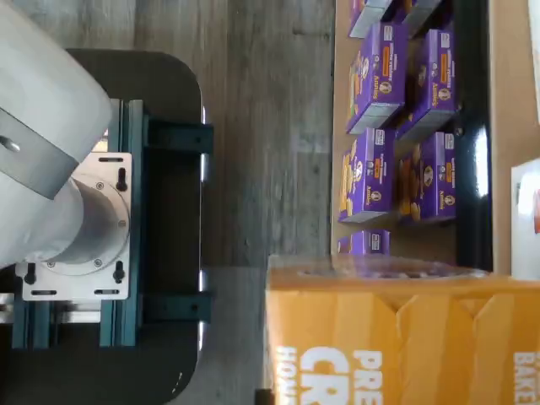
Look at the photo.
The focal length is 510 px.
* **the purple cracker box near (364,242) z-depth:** 0.815 meters
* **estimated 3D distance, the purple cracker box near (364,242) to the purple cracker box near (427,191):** 0.155 meters
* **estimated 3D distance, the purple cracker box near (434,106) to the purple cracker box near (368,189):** 0.182 meters
